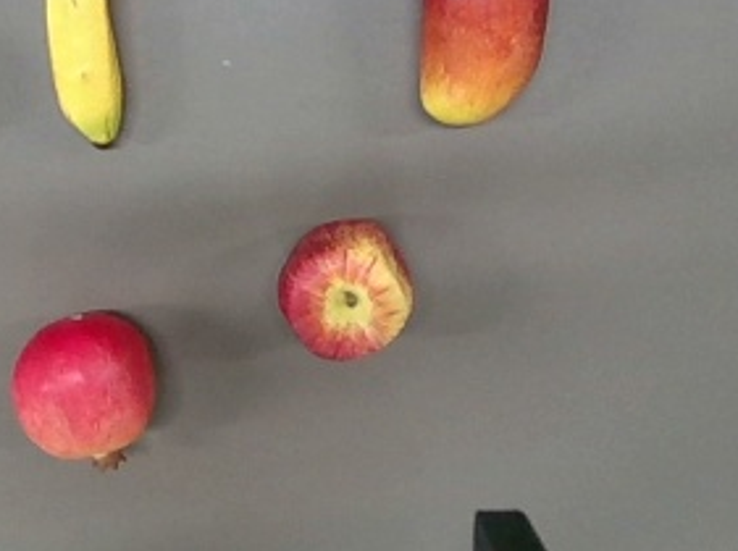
What depth would a depth sensor at the camera report for the apple located at [345, 284] in metres? Answer: About 0.517 m.
How far off is the small plain red fruit located at [87, 366] from whoever took this picture in metres? Answer: Maybe 0.533 m.
Quick check: width of the small plain red fruit located at [87, 366] in metres? Answer: Around 0.077 m across.
Width of the apple located at [345, 284] please. Measure in metres. Answer: About 0.067 m, judging by the image.
